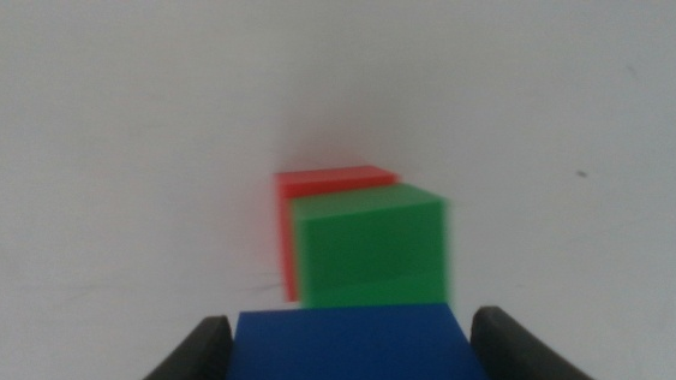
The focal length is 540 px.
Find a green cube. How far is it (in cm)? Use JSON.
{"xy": [369, 232], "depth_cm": 17.8}
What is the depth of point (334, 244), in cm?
17.6
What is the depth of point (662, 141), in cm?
30.8
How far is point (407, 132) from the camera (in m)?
0.282
